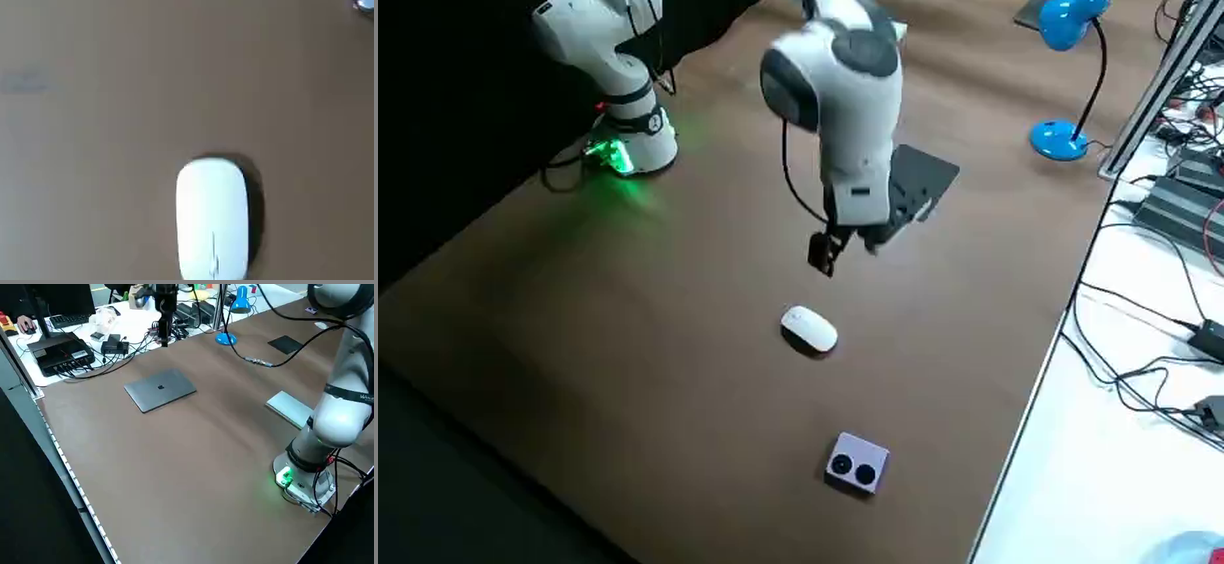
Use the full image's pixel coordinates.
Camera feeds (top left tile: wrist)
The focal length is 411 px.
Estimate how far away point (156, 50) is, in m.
0.332
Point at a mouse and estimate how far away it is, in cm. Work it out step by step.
Pixel: (213, 223)
Edge pixels: (177, 224), (248, 224)
Size in the image = 248 - 177 = 71 px
Real size: about 5.8 cm
Distance from the camera = focal length * real size / size in the image = 411 * 5.8 / 71 = 33.6 cm
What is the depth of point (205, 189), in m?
0.329
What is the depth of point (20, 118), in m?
0.342
